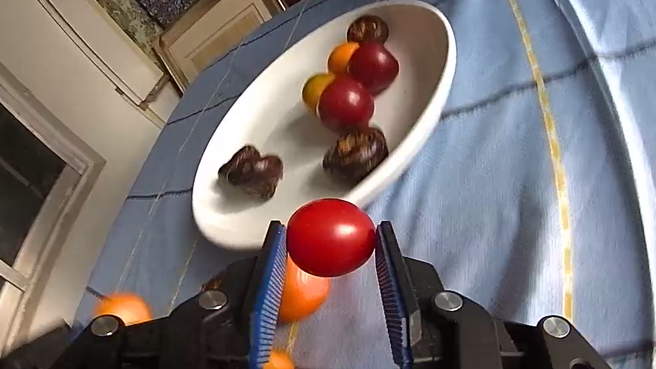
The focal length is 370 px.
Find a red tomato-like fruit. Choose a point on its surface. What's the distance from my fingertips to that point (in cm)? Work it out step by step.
Where the fingertips would meet: pixel (335, 240), depth ≈ 12.9 cm
Red tomato-like fruit: pixel (330, 237), depth ≈ 11.2 cm
Forward = object depth - fingertip depth = 11.2 - 12.9 = -1.7 cm
Right of the fingertips ≈ -0.2 cm
Down from the fingertips ≈ -0.6 cm
Total distance = √(forward² + right² + down²) = √((-1.7)² + (-0.2)² + (-0.6)²) = 1.8 cm
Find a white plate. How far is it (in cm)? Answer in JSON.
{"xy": [268, 117], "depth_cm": 37.5}
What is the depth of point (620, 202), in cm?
12.7
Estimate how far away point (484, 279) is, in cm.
15.1
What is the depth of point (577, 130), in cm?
16.4
